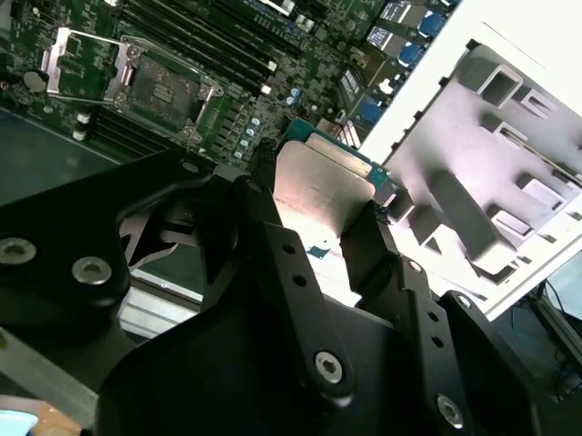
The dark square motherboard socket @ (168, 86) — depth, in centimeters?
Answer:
Close to 34.9 centimeters.
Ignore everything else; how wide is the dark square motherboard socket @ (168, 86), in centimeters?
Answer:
roughly 5.8 centimeters
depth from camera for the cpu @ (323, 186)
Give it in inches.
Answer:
It's about 5.8 inches away.
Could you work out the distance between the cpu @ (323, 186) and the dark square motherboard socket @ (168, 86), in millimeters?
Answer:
Somewhere around 267 millimeters.
